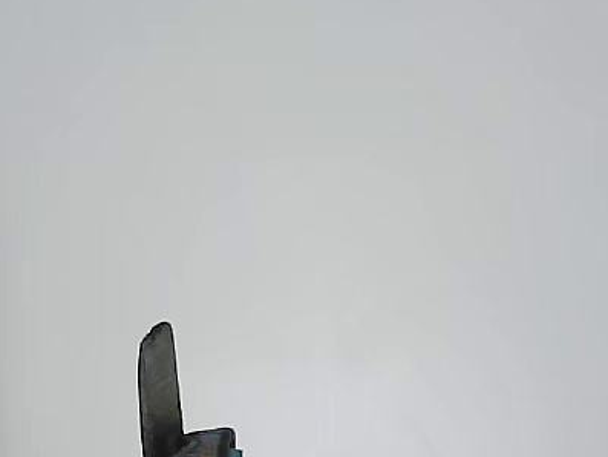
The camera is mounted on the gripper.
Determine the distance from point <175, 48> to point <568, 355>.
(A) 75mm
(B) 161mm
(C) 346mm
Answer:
B
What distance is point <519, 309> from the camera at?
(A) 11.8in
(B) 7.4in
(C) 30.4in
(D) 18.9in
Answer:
A
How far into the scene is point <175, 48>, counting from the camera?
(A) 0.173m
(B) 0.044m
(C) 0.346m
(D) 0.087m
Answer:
C
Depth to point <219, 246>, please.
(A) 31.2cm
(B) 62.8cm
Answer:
A
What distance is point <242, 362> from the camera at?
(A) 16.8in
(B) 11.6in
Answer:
B
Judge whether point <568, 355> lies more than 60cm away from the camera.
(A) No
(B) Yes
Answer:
A
